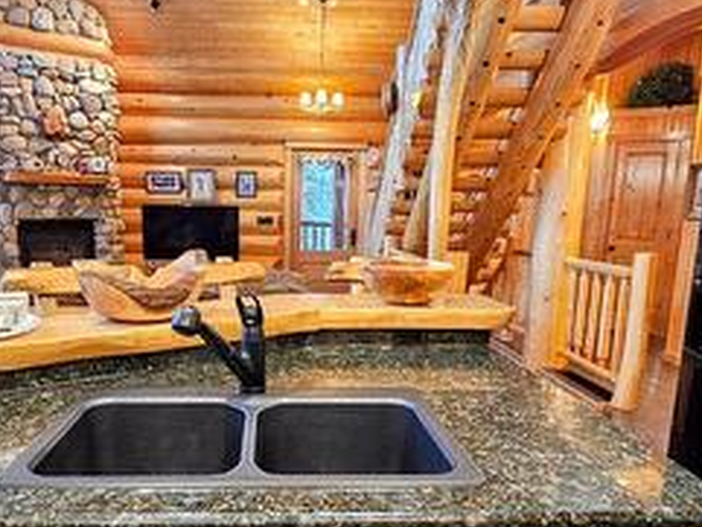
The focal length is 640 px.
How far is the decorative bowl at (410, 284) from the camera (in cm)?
184.9
